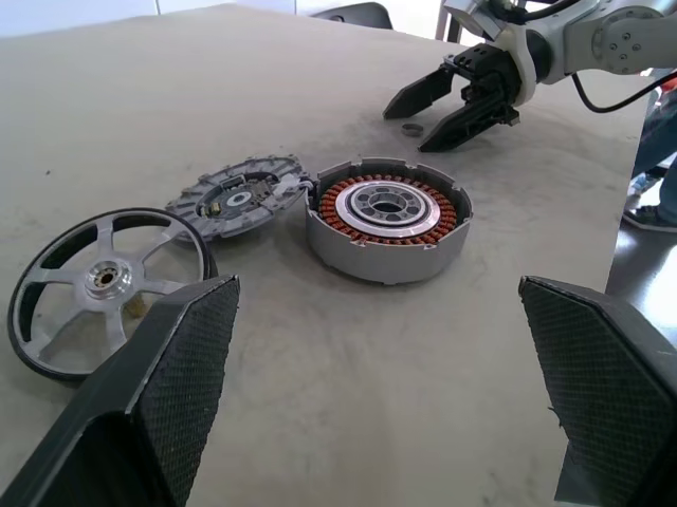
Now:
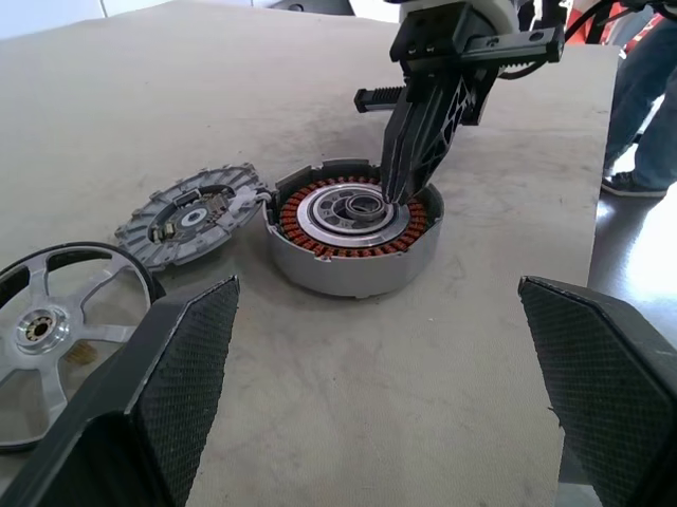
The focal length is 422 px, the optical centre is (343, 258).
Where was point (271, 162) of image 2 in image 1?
[310, 157]
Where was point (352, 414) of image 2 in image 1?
[376, 383]
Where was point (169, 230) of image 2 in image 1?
[216, 208]
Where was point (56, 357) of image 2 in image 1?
[119, 304]
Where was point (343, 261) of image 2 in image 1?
[376, 247]
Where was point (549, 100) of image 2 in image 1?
[580, 123]
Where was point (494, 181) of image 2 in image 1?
[521, 192]
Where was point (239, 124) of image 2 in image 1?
[281, 121]
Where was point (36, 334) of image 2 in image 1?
[103, 282]
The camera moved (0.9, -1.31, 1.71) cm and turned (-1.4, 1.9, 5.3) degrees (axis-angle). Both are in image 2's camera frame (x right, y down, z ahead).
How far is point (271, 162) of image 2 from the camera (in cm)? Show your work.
In image 1: (310, 157)
Lens distortion: small
Without the rotation = (310, 157) rotated by (1.4, -1.9, -5.3) degrees = (286, 150)
Disparity in x = 286 - 271 = 15 px
Pixels from centre = 286 - 343 = -57 px
Depth = (focal length * move right - pixels from centre * move ahead) / disparity = (422 * 0.9 - (-57) * 1.71) / 15 = (379.8 - (-97.47)) / 15 = 477.27 / 15 = 31.8 cm
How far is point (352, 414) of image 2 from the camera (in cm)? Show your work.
In image 1: (376, 383)
Lens distortion: small
Without the rotation = (376, 383) rotated by (1.4, -1.9, -5.3) degrees = (373, 369)
Disparity in y = 369 - 414 = -45 px
Pixels from centre = 369 - 258 = 111 px
Depth = (focal length * move down - pixels from centre * move ahead) / disparity = (422 * (-1.31) - 111 * 1.71) / (-45) = (-552.82 - 189.81) / (-45) = -742.63 / (-45) = 16.5 cm
